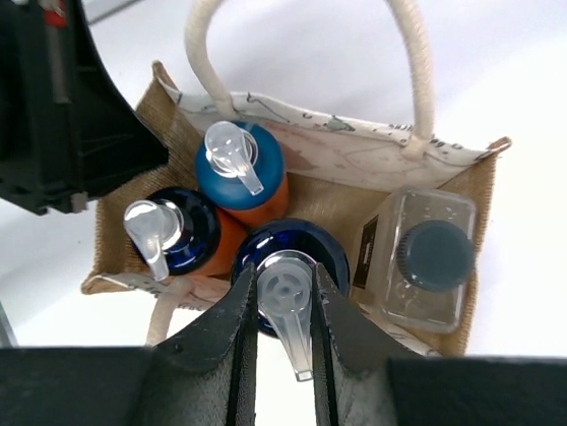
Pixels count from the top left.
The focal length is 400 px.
A string stretched from point <317, 181> to point <248, 126> would measure 14.3 cm.
The actual distance between point <69, 281> and point <222, 320> is close to 34.5 cm.
Seen from the camera, point <317, 181> lies at a depth of 37.6 cm.
The camera sees point <340, 169> at a depth of 32.4 cm.
